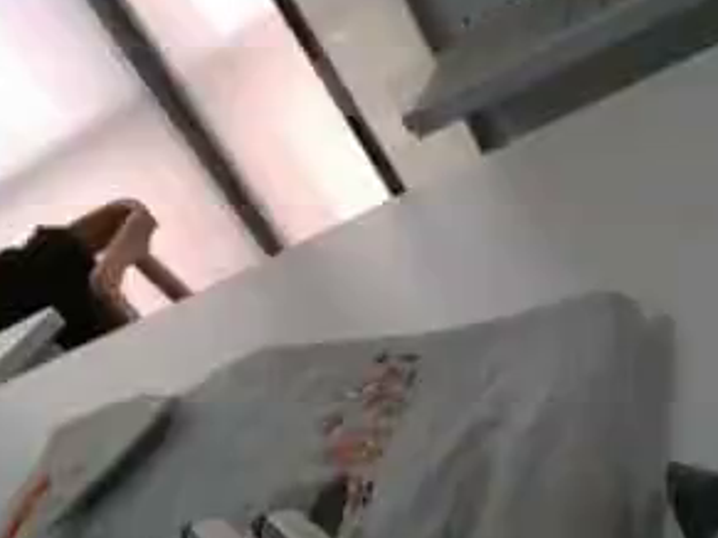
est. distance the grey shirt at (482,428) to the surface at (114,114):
1.89 m
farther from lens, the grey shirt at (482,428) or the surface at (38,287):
the surface at (38,287)
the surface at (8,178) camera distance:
2.21 m
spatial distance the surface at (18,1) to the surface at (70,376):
1.50 m
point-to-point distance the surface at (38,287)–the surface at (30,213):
0.38 m
